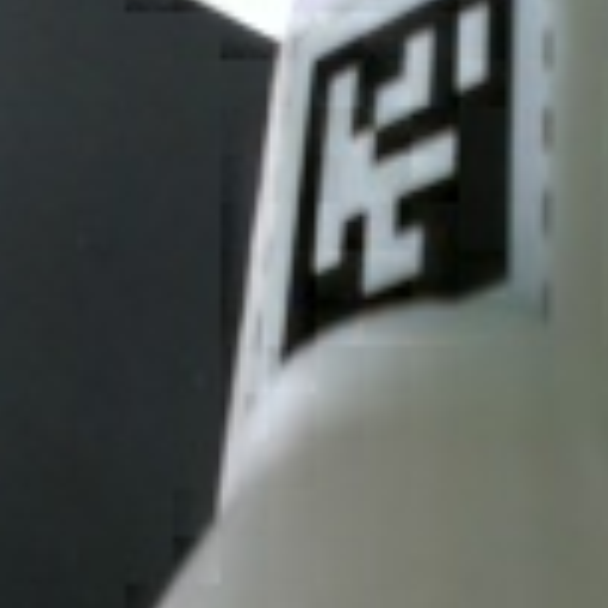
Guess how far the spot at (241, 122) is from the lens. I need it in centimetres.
25.6 cm

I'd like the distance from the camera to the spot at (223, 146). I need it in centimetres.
26.0 cm

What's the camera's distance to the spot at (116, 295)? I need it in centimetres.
28.4 cm

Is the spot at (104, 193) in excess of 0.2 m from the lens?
yep

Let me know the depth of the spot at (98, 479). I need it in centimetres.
31.6 cm

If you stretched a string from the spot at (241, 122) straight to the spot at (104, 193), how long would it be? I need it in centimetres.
4.2 cm

